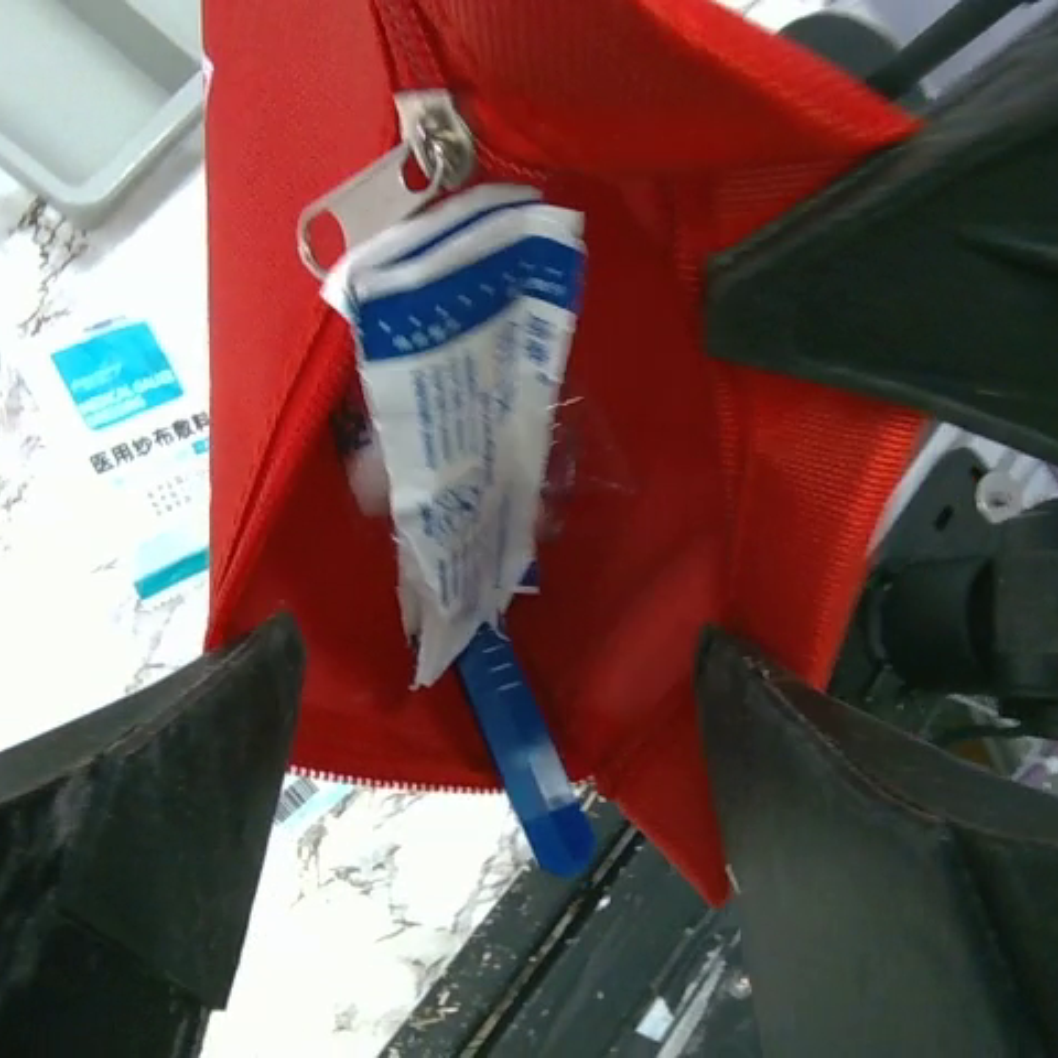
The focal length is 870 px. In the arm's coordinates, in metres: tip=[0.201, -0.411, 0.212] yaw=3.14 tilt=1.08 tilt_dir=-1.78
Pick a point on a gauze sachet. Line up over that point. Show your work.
Gauze sachet: pixel (457, 303)
Going straight down, the gripper lands at: (476, 649)
Gap right in the picture ~ -0.020 m
Gap up in the picture ~ 0.038 m
Picture right, in the arm's axes = (cos(yaw), sin(yaw)) = (cos(3.14), sin(3.14)) = (-1.000, 0.002)
Picture up, in the arm's axes = (-sin(yaw), cos(yaw)) = (-0.002, -1.000)
Move = gap right * picture right + gap up * picture up = -0.020 * (-1.000, 0.002) + 0.038 * (-0.002, -1.000) = (0.020, -0.038) m
Target = tip + move = (0.201, -0.411) + (0.020, -0.038) = (0.221, -0.449) m
Length of the move = sqrt(0.020**2 + (-0.038)**2) = 0.043 m
Already lined up (within 0.02 m)? 0.043 >= 0.02, so no
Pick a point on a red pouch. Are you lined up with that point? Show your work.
Red pouch: pixel (668, 120)
Going straight down, the gripper lands at: (476, 649)
Gap right in the picture ~ -0.003 m
Gap up in the picture ~ 0.053 m
Picture right, in the arm's axes = (cos(yaw), sin(yaw)) = (cos(3.14), sin(3.14)) = (-1.000, 0.002)
Picture up, in the arm's axes = (-sin(yaw), cos(yaw)) = (-0.002, -1.000)
Move = gap right * picture right + gap up * picture up = -0.003 * (-1.000, 0.002) + 0.053 * (-0.002, -1.000) = (0.003, -0.053) m
Target = tip + move = (0.201, -0.411) + (0.003, -0.053) = (0.204, -0.464) m
Length of the move = sqrt(0.003**2 + (-0.053)**2) = 0.053 m
Lined up (within 0.02 m)? 0.053 >= 0.02, so no
